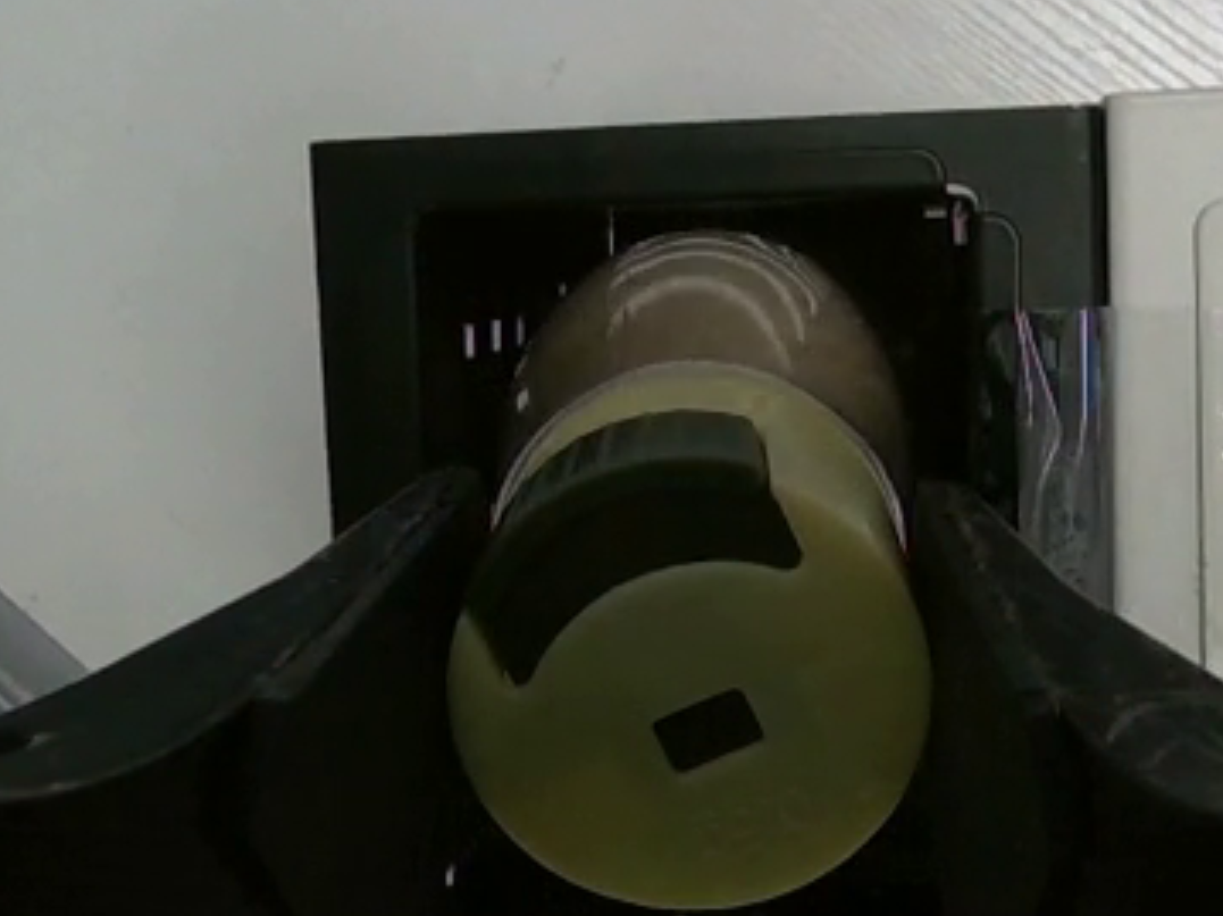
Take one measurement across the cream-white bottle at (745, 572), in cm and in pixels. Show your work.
Actual size ≈ 3.8 cm
Endpoints: (478, 572), (904, 572)
Size in pixels = 904 − 478 = 426 px
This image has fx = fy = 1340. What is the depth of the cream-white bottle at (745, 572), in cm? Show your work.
Depth = focal length × actual size ÷ size in pixels = 1340 × 3.8 ÷ 426 = 12.0 cm
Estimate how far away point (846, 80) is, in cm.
30.1
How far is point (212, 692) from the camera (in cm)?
8.5
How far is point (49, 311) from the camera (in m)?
0.336
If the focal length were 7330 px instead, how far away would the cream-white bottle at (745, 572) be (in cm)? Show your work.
Depth = focal length × actual size ÷ size in pixels = 7330 × 3.8 ÷ 426 = 65.4 cm
